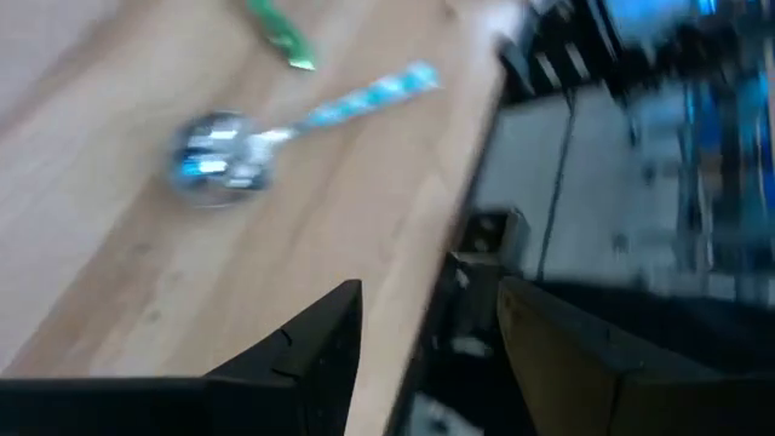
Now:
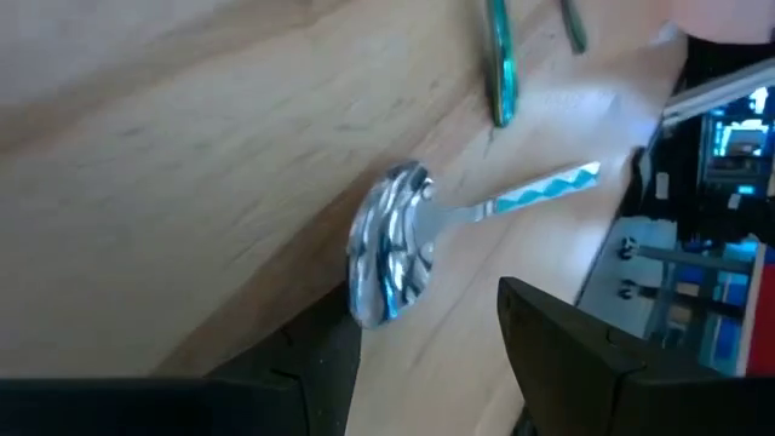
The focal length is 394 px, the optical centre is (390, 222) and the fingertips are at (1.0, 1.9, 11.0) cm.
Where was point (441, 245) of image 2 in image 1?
[275, 164]
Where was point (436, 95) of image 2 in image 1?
[227, 63]
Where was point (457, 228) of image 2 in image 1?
[283, 148]
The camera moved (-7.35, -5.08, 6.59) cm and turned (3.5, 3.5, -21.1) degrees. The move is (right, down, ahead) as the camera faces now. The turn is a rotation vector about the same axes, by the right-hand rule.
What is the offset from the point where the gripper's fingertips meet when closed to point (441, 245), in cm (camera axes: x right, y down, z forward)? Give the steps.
Match in image 1: (275, 164)
Lens distortion: small
Without the rotation = (275, 164) rotated by (-3.5, -3.5, 21.1) degrees = (275, 145)
Shift in x = 275 - 441 = -166 px
Pixels from centre = 275 - 390 = -115 px
Depth = (focal length · move right - pixels from centre · move ahead) / shift = (394 · (-7.35) - (-115) · 6.59) / (-166) = (-2895.9 - (-757.85)) / (-166) = -2138.05 / (-166) = 12.9 cm
Right of the camera = (x - centre x) · depth / focal length = (441 - 390) · 12.9 / 394 = 1.7 cm
Down from the camera = (y - centre y) · depth / focal length = (245 - 222) · 12.9 / 394 = 0.8 cm
Offset = (right, down, depth) - fingertips = (1.7, 0.8, 12.9) - (1.0, 1.9, 11.0) = (0.7, -1.1, 1.9) cm
Would the fingertips close on that exact spot? no
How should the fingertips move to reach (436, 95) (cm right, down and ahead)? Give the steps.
Match in image 1: (227, 63)
Lens distortion: small
Without the rotation = (227, 63) rotated by (-3.5, -3.5, 21.1) degrees = (268, 35)
Shift in x = 268 - 436 = -168 px
Pixels from centre = 268 - 390 = -122 px
Depth = (focal length · move right - pixels from centre · move ahead) / shift = (394 · (-7.35) - (-122) · 6.59) / (-168) = (-2895.9 - (-803.98)) / (-168) = -2091.92 / (-168) = 12.5 cm
Right of the camera = (x - centre x) · depth / focal length = (436 - 390) · 12.5 / 394 = 1.5 cm
Down from the camera = (y - centre y) · depth / focal length = (95 - 222) · 12.5 / 394 = -4.0 cm
Offset = (right, down, depth) - fingertips = (1.5, -4.0, 12.5) - (1.0, 1.9, 11.0) = (0.5, -5.9, 1.5) cm
Would the fingertips close on that exact spot? no
